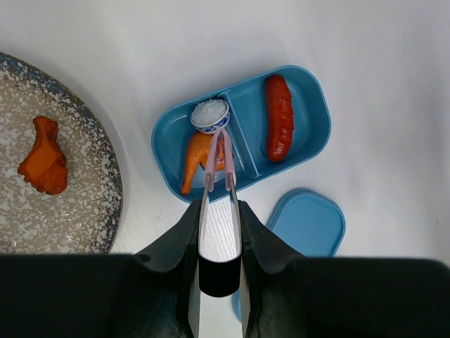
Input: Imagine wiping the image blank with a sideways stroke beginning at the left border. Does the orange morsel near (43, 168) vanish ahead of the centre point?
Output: yes
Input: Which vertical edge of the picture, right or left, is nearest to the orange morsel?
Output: left
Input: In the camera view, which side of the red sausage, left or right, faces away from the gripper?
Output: right
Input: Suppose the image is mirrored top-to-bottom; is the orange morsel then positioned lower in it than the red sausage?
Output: no
